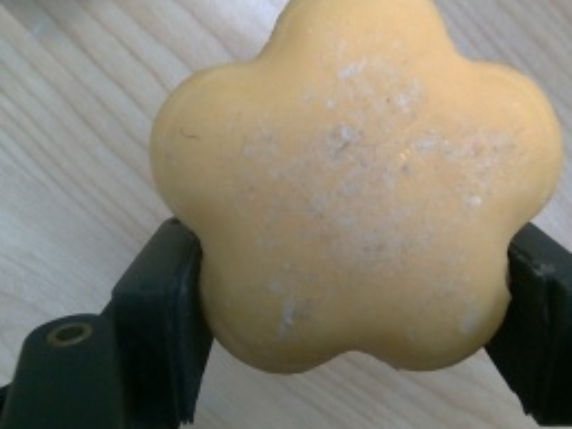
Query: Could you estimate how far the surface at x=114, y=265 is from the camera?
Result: 157 mm.
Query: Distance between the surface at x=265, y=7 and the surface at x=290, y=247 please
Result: 99 mm.
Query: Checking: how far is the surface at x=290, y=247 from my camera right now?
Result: 71 mm.
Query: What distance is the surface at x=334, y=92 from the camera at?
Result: 67 mm.
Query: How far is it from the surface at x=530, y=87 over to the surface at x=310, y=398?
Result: 126 mm.
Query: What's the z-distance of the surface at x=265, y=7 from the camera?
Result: 144 mm.
